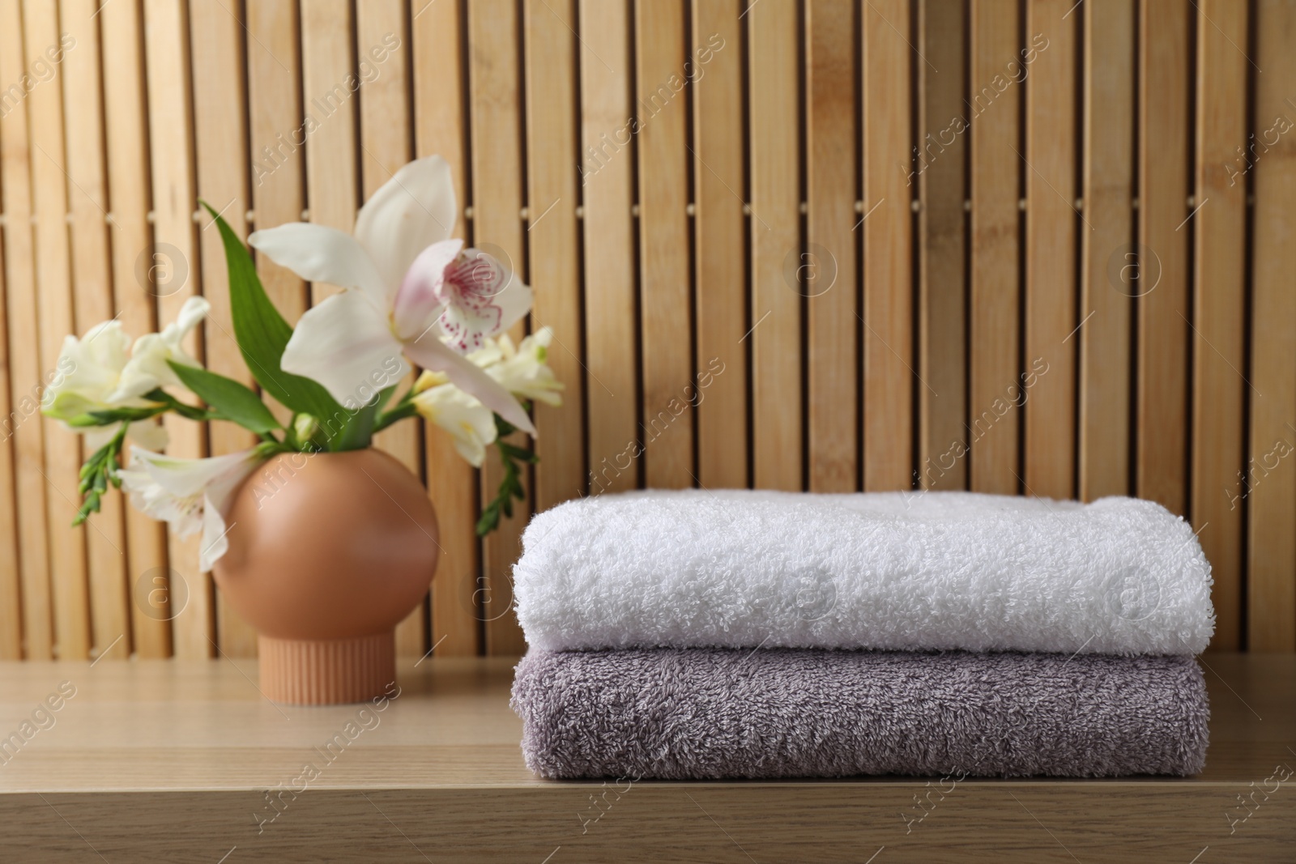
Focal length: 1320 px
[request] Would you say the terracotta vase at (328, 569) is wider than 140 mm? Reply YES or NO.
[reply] NO
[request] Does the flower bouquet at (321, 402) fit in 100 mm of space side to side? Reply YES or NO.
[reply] NO
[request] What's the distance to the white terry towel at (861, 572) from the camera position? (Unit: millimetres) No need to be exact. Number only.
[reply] 462
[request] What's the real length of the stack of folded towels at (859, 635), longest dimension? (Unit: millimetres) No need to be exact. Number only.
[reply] 238
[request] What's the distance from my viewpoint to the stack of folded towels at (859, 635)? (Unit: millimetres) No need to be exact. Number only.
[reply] 468
